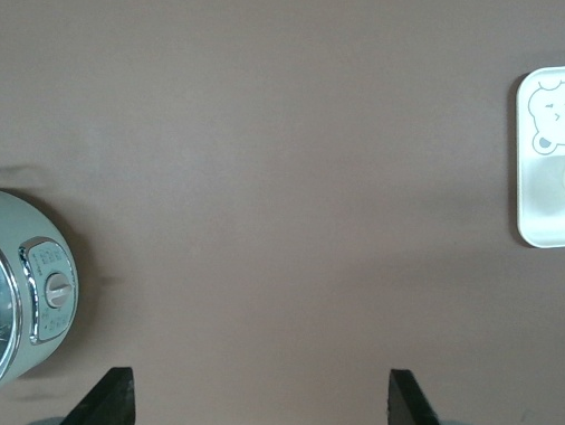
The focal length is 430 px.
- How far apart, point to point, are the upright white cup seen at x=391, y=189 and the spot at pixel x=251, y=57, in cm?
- no upright white cup in this image
